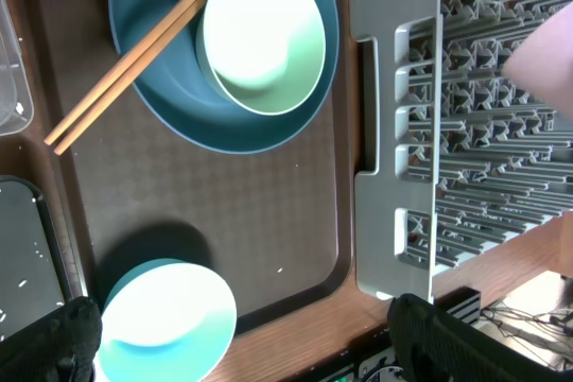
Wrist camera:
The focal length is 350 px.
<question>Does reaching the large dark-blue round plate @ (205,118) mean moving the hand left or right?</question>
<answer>left</answer>
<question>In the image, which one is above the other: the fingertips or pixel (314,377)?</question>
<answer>the fingertips</answer>
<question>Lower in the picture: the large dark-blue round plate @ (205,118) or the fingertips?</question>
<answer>the fingertips</answer>
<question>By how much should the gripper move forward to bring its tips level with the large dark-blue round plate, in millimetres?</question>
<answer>242</answer>
